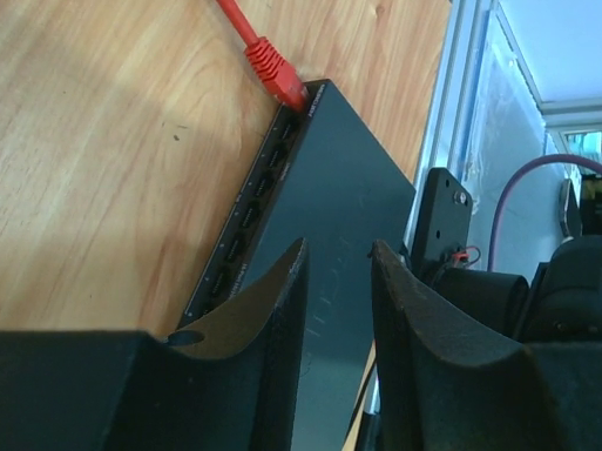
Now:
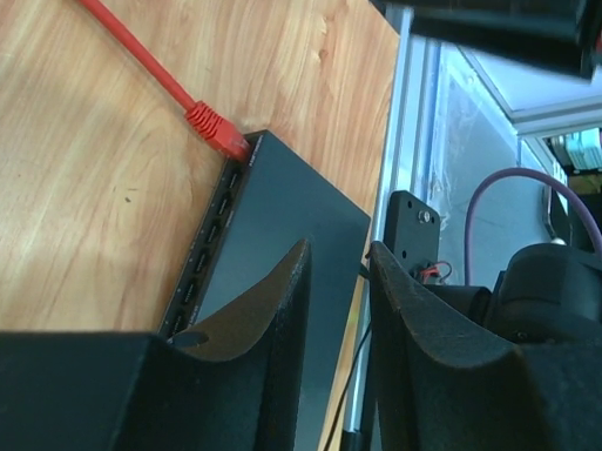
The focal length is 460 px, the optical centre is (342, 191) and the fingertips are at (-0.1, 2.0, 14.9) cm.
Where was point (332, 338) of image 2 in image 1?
[366, 316]
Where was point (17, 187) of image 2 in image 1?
[61, 105]
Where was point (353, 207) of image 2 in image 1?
[400, 175]
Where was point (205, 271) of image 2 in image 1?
[255, 227]
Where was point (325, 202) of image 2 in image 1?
[375, 167]
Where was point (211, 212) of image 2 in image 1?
[260, 164]
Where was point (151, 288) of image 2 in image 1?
[192, 240]
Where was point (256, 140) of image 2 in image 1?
[316, 89]
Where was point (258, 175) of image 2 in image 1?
[315, 128]
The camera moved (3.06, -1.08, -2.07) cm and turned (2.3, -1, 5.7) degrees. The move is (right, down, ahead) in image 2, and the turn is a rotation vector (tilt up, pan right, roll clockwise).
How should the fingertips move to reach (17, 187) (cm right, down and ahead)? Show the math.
In image 1: (61, 105)
Lens distortion: small
Without the rotation = (61, 105) rotated by (-2.3, 1, -5.7) degrees = (67, 152)
Shift in x = 67 − 17 = 50 px
Pixels from centre = 67 − 342 = -275 px
Depth = (focal length × move right − pixels from centre × move ahead) / shift = (460 × 3.06 − (-275) × (-2.07)) / 50 = (1407.6 − 569.25) / 50 = 838.35 / 50 = 16.8 cm
Right of the camera ≈ -12.1 cm
Down from the camera ≈ -0.1 cm
Offset = (right, down, depth) − fingertips = (-12.1, -0.1, 16.8) − (-0.1, 2.0, 14.9) = (-12.0, -2.1, 1.9) cm
Between the fingers? no
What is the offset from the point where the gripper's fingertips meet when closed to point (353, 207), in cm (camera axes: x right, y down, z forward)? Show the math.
In image 1: (400, 175)
Lens distortion: small
Without the rotation = (400, 175) rotated by (-2.3, 1, -5.7) degrees = (407, 187)
Shift in x = 407 − 353 = 54 px
Pixels from centre = 407 − 342 = 65 px
Depth = (focal length × move right − pixels from centre × move ahead) / shift = (460 × 3.06 − 65 × (-2.07)) / 54 = (1407.6 − (-134.55)) / 54 = 1542.15 / 54 = 28.6 cm
Right of the camera = (x − centre x) × depth / focal length = (353 − 342) × 28.6 / 460 = 0.7 cm
Down from the camera = (y − centre y) × depth / focal length = (207 − 191) × 28.6 / 460 = 1.0 cm
Offset = (right, down, depth) − fingertips = (0.7, 1.0, 28.6) − (-0.1, 2.0, 14.9) = (0.8, -1.0, 13.7) cm
Between the fingers? no
